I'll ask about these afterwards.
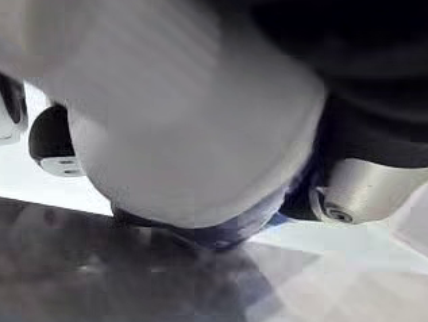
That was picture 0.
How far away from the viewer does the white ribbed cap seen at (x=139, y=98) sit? Roughly 0.061 meters
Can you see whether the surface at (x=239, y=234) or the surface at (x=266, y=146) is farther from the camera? The surface at (x=239, y=234)
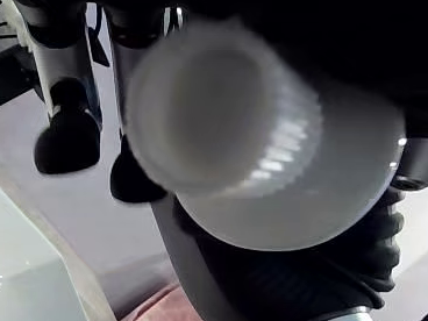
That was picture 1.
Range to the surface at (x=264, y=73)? Roughly 0.063 meters
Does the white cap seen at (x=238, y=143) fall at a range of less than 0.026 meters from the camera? No
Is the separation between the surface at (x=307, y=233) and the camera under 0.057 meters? No
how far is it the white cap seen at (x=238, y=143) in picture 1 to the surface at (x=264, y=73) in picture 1 Roughly 0.013 meters
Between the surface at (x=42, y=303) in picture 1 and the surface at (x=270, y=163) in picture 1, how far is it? Roughly 0.407 meters
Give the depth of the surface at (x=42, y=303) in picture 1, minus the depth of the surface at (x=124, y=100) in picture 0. 0.323 meters
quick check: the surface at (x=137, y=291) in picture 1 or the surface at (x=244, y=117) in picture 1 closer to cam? The surface at (x=244, y=117) in picture 1
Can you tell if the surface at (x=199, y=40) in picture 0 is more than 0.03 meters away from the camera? Yes
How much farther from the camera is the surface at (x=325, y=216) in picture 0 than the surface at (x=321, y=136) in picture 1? 0.041 meters
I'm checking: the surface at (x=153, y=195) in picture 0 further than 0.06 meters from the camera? Yes
